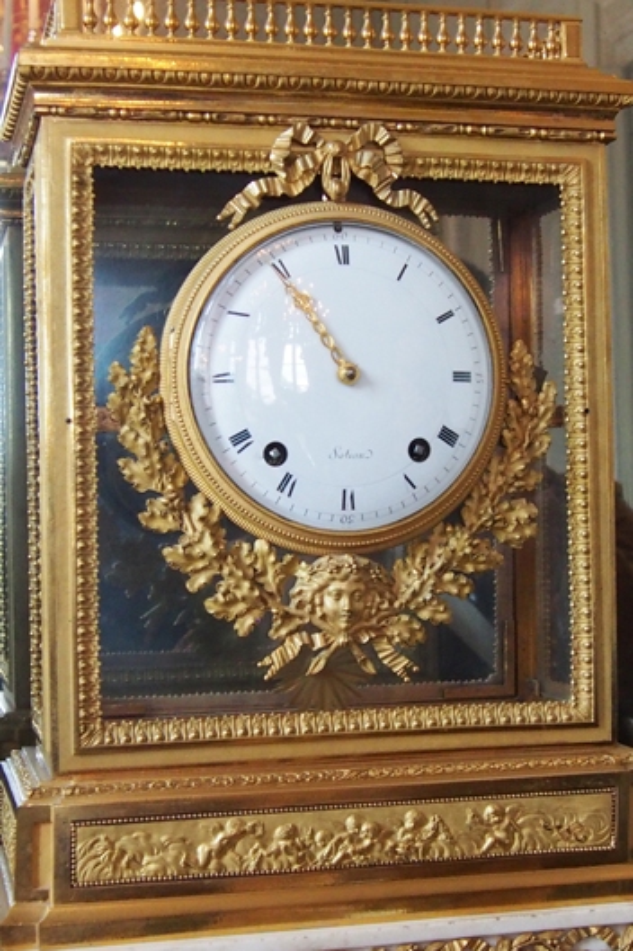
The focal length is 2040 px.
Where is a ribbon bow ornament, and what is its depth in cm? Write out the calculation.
Location: (333, 171)
Endpoints: (223, 207), (401, 168)
Size in pixels = √((401 - 223)² + (207 - 168)²) = 182 px
Physical size ≈ 12.1 cm
Depth = focal length × physical size / size in pixels = 2040 × 12.1 / 182 = 135.6 cm
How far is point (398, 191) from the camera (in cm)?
137.3
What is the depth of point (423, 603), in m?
1.367
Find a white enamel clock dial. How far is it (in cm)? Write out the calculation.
Location: (299, 387)
Endpoints: (252, 225), (414, 534)
Size in pixels = √((414 - 252)² + (534 - 225)²) = 349 px
Physical size ≈ 23.0 cm
Depth = focal length × physical size / size in pixels = 2040 × 23.0 / 349 = 134.4 cm
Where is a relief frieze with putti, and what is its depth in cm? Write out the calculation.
Location: (337, 838)
Endpoints: (72, 854), (612, 822)
Size in pixels = √((612 - 72)² + (854 - 822)²) = 541 px
Physical size ≈ 35.1 cm
Depth = focal length × physical size / size in pixels = 2040 × 35.1 / 541 = 132.4 cm
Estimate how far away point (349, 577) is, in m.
1.346
